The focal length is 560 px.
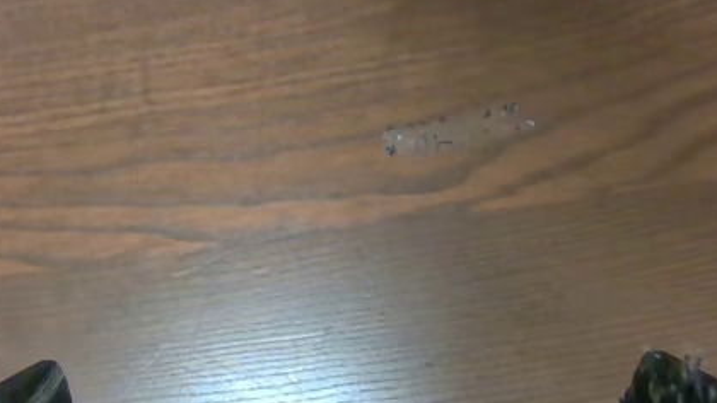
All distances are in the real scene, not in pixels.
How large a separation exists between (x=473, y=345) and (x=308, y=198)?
0.401ft

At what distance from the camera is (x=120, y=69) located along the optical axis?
307 mm

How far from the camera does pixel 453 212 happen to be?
1.001 feet

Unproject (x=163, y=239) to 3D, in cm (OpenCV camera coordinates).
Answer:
(-11.1, 2.2, 30.9)

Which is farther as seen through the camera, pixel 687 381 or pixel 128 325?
pixel 128 325

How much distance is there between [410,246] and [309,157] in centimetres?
7.4

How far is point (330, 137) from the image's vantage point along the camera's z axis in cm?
30.5

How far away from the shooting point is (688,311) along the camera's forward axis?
0.304 meters

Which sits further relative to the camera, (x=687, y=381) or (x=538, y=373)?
(x=538, y=373)

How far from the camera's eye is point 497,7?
11.90 inches

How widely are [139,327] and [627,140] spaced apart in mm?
289

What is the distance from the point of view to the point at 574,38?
30.2 cm

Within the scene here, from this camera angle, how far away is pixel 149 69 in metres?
0.306

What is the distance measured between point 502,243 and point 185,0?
0.722 ft

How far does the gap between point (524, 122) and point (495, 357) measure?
0.130 m

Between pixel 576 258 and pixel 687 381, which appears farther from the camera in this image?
pixel 576 258

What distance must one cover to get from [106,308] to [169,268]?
0.044 meters

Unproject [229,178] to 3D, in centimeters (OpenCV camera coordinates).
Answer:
(-7.2, -1.3, 30.7)

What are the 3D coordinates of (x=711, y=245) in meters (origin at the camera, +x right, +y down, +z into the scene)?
(0.189, 0.024, 0.303)

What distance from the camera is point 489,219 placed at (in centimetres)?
30.5

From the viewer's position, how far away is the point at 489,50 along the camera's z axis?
0.303m
